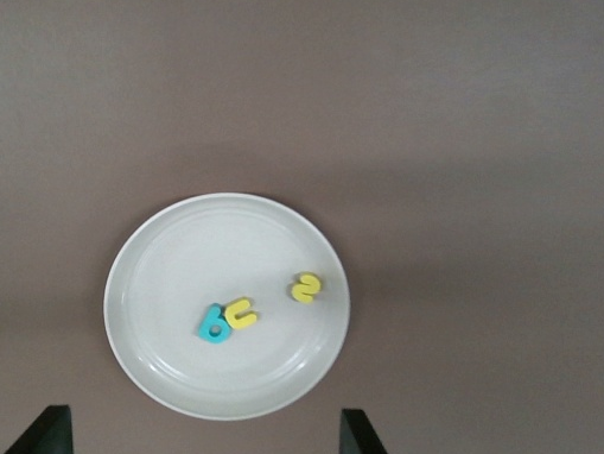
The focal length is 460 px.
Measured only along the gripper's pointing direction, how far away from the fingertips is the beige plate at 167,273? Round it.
22cm
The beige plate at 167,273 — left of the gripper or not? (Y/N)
Y
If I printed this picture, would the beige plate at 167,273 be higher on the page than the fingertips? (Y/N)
Y
